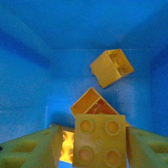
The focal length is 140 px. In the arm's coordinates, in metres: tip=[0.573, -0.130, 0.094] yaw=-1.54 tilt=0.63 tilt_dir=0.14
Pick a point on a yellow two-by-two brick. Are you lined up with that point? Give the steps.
Yellow two-by-two brick: at (99, 142)
Spot straight below the gripper: (92, 133)
Gap right in the picture: about 0.005 m
Gap up in the picture: about -0.002 m
Picture right, in the arm's axes = (cos(yaw), sin(yaw)) = (cos(-1.54), sin(-1.54)) = (0.031, -1.000)
Picture up, in the arm's axes = (-sin(yaw), cos(yaw)) = (1.000, 0.031)
Move = gap right * picture right + gap up * picture up = 0.005 * (0.031, -1.000) + (-0.002) * (1.000, 0.031) = (-0.002, -0.005) m
Goal = tip + move = (0.573, -0.130) + (-0.002, -0.005) = (0.571, -0.135) m
Distance to move = sqrt((-0.002)^2 + (-0.005)^2) = 0.005 m
Lined up (within 0.02 m)? 0.005 < 0.02, so yes
